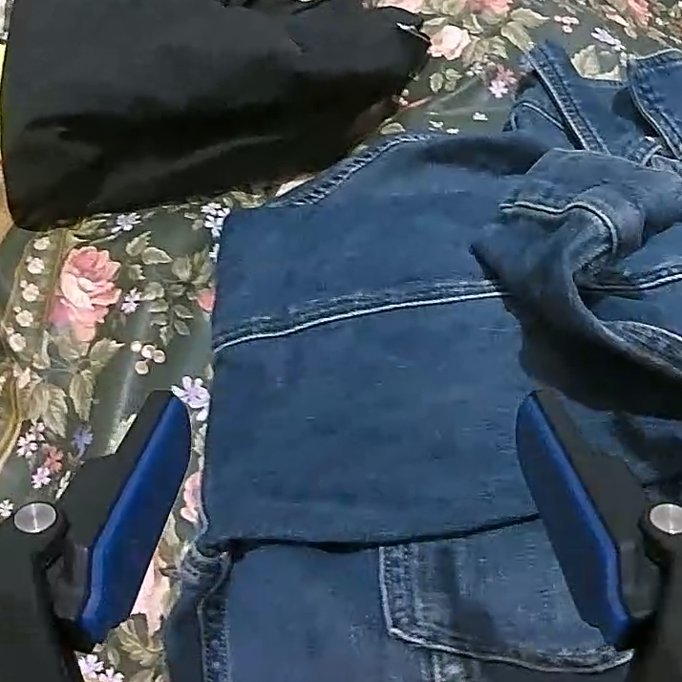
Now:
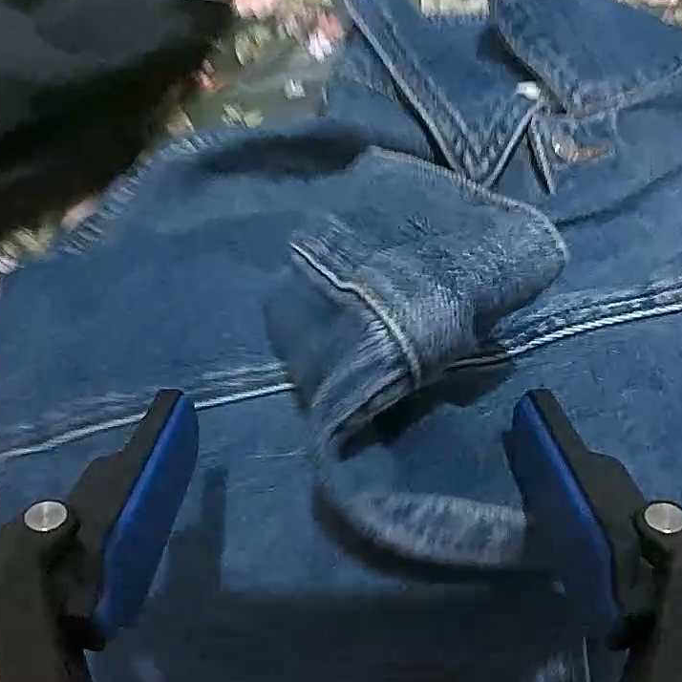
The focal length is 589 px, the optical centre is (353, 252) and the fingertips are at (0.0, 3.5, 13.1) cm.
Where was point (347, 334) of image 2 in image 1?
[570, 232]
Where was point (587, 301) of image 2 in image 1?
out of view
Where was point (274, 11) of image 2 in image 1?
[462, 57]
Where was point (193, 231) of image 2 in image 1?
[411, 198]
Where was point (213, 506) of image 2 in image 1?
[445, 361]
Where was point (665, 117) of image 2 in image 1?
out of view
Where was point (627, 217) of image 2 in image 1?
out of view
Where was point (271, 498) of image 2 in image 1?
[492, 353]
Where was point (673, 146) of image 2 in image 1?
out of view
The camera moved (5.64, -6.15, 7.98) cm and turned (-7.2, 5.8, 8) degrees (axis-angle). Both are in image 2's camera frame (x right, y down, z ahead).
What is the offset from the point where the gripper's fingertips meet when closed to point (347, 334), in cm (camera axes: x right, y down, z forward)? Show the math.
Same point in image 1: (570, 232)
Lens distortion: small
Without the rotation = (570, 232) rotated by (7.2, -5.8, -8) degrees = (497, 134)
Shift in y = 134 - 334 = -200 px
Pixels from centre = 134 - 252 = -118 px
Depth = (focal length * move down - pixels from centre * move ahead) / shift = (589 * (-6.15) - (-118) * 7.98) / (-200) = (-3622.35 - (-941.64)) / (-200) = -2680.71 / (-200) = 13.4 cm
Right of the camera = (x - centre x) * depth / focal length = (347 - 353) * 13.4 / 589 = -0.1 cm
Down from the camera = (y - centre y) * depth / focal length = (334 - 252) * 13.4 / 589 = 1.9 cm
Offset = (right, down, depth) - fingertips = (-0.1, 1.9, 13.4) - (0.0, 3.5, 13.1) = (-0.1, -1.6, 0.3) cm
Between the fingers? maybe
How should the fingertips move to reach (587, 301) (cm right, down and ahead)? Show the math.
Same point in image 1: out of view, so can't triangulate
Estimated depth: about 18.3 cm
Right of the camera: about 7.7 cm
Down from the camera: about 1.6 cm
Offset = (right, down, depth) - fingertips = (7.7, 1.6, 18.3) - (0.0, 3.5, 13.1) = (7.7, -1.9, 5.2) cm
Between the fingers? no
